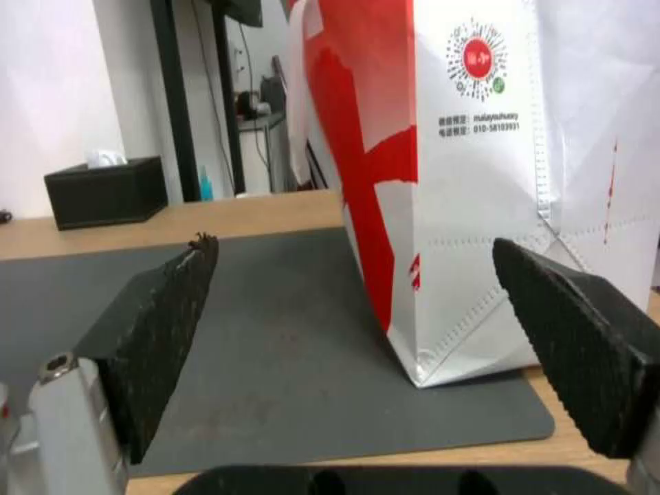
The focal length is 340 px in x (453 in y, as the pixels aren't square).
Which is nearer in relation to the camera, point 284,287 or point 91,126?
point 284,287

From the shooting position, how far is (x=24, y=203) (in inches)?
33.98

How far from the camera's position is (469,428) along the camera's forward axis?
0.26 m

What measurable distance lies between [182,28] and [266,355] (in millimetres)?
1019

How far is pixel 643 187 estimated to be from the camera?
0.25 metres

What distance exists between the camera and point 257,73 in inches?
107.97

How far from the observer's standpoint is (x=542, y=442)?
24.1 centimetres

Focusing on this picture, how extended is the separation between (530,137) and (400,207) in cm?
10.0

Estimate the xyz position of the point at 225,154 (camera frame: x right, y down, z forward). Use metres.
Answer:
(-0.461, -0.289, 1.471)

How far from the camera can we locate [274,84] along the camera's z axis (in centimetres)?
252.6

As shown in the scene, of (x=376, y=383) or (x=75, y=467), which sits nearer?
(x=75, y=467)

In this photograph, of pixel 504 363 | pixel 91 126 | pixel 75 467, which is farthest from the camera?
pixel 91 126

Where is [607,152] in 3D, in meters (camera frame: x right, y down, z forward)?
(0.201, -0.048, 0.240)

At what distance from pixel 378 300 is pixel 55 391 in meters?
0.27

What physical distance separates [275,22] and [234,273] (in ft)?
8.36

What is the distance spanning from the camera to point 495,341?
27.6cm

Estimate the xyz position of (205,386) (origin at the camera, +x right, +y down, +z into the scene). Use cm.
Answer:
(-11.7, 10.2, 31.1)

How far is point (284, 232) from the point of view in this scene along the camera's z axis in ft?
2.03

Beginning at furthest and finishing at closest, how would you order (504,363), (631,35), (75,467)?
1. (504,363)
2. (631,35)
3. (75,467)

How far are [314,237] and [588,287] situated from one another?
499mm

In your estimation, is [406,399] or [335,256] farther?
[335,256]

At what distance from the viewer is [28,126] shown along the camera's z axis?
816 millimetres

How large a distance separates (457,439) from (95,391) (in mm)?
247
